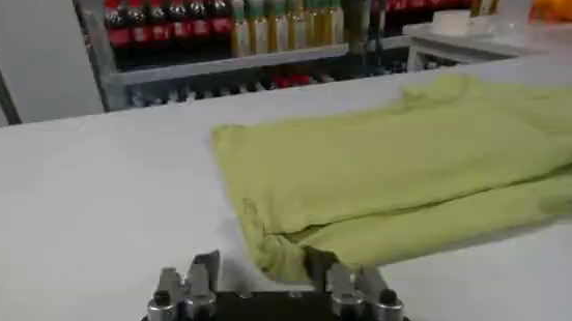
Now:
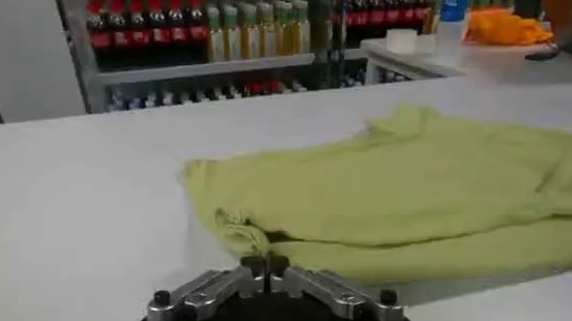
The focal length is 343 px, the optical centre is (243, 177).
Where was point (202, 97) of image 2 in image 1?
[227, 93]
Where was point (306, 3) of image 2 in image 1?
out of view
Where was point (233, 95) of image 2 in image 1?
[260, 90]
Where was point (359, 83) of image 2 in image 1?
[396, 73]
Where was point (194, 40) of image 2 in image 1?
[217, 34]
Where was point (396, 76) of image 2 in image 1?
[438, 65]
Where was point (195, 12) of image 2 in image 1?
[218, 4]
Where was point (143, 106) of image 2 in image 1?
[164, 103]
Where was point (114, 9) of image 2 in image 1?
[132, 5]
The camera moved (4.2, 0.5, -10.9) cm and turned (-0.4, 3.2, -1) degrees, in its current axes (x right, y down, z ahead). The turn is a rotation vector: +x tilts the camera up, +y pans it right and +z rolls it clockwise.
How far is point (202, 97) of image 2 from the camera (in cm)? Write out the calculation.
In image 1: (227, 93)
Lens distortion: small
Without the rotation = (227, 93) rotated by (0.4, -3.2, 1) degrees = (209, 90)
Parallax in x = 209 − 202 = 7 px, too small to triangulate
Estimated depth ≈ 148.0 cm
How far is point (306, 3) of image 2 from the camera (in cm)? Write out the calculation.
In image 1: out of view, so can't triangulate
Estimated depth ≈ 136.1 cm
